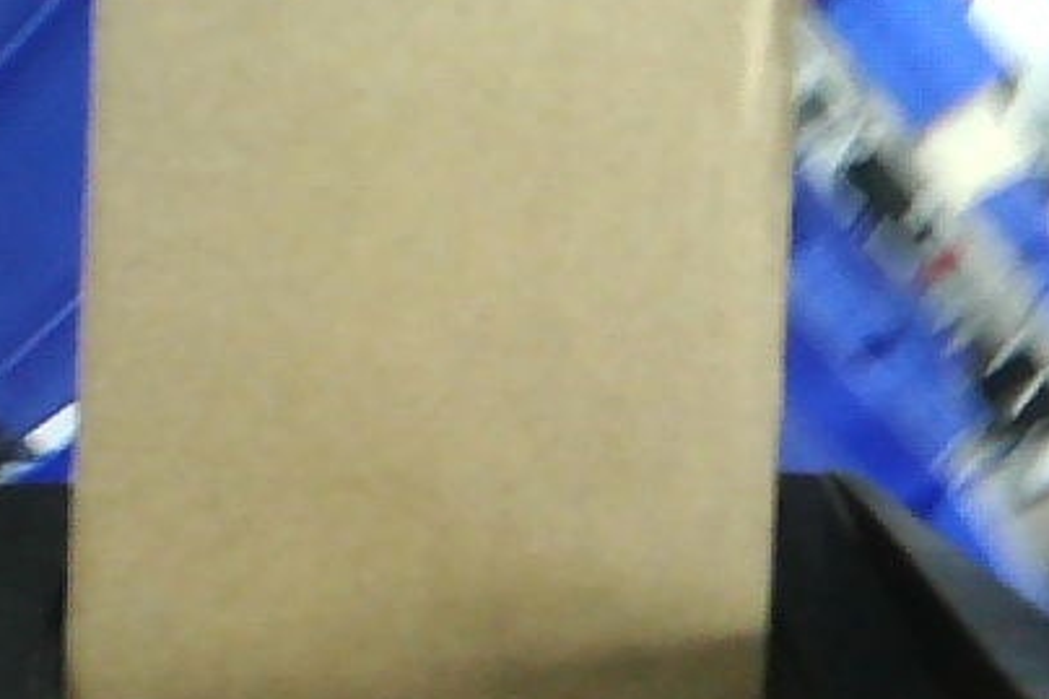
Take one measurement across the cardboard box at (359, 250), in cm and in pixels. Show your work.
Physical span ≈ 5.0 cm
Endpoints: (88, 238), (786, 269)
Span in the image = √((786 - 88)² + (269 - 238)²) = 699 px
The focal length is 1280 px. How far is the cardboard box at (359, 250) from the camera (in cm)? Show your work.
Distance = focal length · physical span / span in the image = 1280 · 5.0 / 699 = 9.2 cm
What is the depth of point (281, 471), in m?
0.091
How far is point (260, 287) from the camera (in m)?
0.090
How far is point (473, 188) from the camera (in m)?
0.088
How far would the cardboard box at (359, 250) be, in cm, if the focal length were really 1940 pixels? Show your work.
Distance = focal length · physical span / span in the image = 1940 · 5.0 / 699 = 13.9 cm
